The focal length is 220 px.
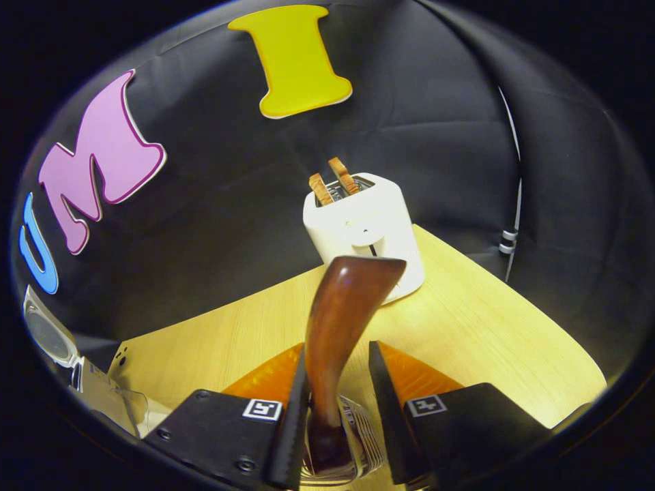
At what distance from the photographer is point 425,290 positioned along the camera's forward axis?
0.276 meters

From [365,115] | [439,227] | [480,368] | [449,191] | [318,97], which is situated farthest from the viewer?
[439,227]

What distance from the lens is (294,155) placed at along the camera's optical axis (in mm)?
336

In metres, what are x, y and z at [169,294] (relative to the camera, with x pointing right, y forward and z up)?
(-0.373, 0.404, -0.128)

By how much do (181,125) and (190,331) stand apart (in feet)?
1.613

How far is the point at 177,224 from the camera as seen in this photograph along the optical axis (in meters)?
0.324

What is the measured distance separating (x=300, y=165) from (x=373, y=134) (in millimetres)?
150

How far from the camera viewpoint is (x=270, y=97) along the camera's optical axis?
0.838ft

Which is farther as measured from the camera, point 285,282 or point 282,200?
point 285,282

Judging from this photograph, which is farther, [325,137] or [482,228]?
[482,228]

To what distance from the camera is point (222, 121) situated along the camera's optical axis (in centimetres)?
25.3

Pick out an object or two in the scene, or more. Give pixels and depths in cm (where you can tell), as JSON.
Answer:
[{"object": "chopstick holder", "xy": [364, 437]}, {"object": "toaster", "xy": [364, 228], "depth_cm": 22.5}, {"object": "wooden spoon", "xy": [339, 326]}]

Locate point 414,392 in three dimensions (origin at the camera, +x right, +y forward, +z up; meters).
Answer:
(0.039, 0.071, -0.074)

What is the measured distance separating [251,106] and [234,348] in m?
0.454

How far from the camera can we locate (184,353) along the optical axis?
344mm

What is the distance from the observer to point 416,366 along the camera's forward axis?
0.317 feet

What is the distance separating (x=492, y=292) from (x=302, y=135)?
0.387m

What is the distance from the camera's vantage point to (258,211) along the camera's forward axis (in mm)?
372
